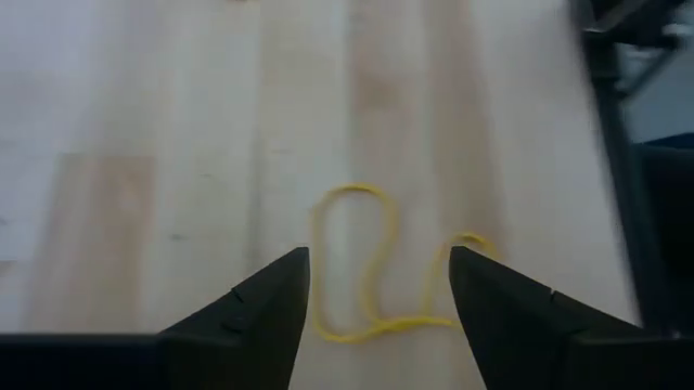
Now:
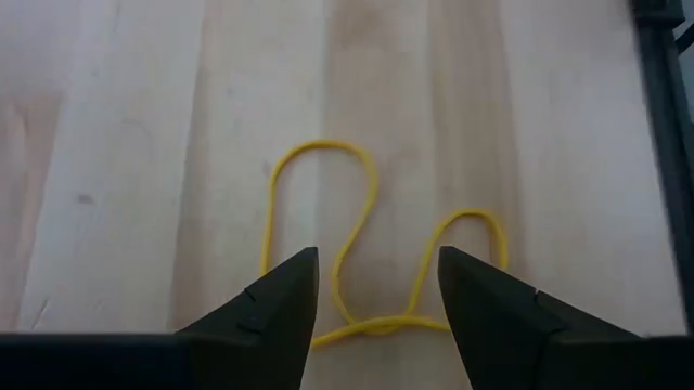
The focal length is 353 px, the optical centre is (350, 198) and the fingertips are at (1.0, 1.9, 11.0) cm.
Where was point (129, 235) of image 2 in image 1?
[209, 263]
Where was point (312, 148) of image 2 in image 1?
[344, 192]
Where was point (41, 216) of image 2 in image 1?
[145, 250]
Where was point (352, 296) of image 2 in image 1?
[379, 303]
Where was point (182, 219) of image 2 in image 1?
[248, 250]
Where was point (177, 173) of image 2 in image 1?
[242, 215]
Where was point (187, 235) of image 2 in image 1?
[251, 263]
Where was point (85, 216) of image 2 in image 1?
[175, 250]
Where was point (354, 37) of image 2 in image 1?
[371, 103]
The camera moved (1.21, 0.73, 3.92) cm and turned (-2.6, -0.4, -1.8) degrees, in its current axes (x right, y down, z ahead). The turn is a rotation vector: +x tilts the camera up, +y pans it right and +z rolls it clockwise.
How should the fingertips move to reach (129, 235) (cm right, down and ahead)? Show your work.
In image 1: (209, 263)
Lens distortion: small
Corrected for the turn = (209, 263) rotated by (2.6, 0.4, 1.8) degrees = (211, 242)
Disparity in x = 211 - 129 = 82 px
Pixels from centre = 211 - 350 = -139 px
Depth = (focal length * move right - pixels from centre * move ahead) / disparity = (353 * 1.21 - (-139) * 3.92) / 82 = (427.13 - (-544.88)) / 82 = 972.01 / 82 = 11.9 cm
Right of the camera = (x - centre x) * depth / focal length = (129 - 350) * 11.9 / 353 = -7.5 cm
Down from the camera = (y - centre y) * depth / focal length = (235 - 198) * 11.9 / 353 = 1.2 cm
Offset = (right, down, depth) - fingertips = (-7.5, 1.2, 11.9) - (1.0, 1.9, 11.0) = (-8.5, -0.7, 0.9) cm
Between the fingers? no
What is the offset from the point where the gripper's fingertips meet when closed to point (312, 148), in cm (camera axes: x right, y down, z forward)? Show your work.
In image 1: (344, 192)
Lens distortion: small
Corrected for the turn = (344, 192) rotated by (2.6, 0.4, 1.8) degrees = (347, 176)
Disparity in x = 347 - 312 = 35 px
Pixels from centre = 347 - 350 = -3 px
Depth = (focal length * move right - pixels from centre * move ahead) / disparity = (353 * 1.21 - (-3) * 3.92) / 35 = (427.13 - (-11.76)) / 35 = 438.89 / 35 = 12.5 cm
Right of the camera = (x - centre x) * depth / focal length = (312 - 350) * 12.5 / 353 = -1.3 cm
Down from the camera = (y - centre y) * depth / focal length = (148 - 198) * 12.5 / 353 = -1.8 cm
Offset = (right, down, depth) - fingertips = (-1.3, -1.8, 12.5) - (1.0, 1.9, 11.0) = (-2.3, -3.7, 1.5) cm
Between the fingers? no
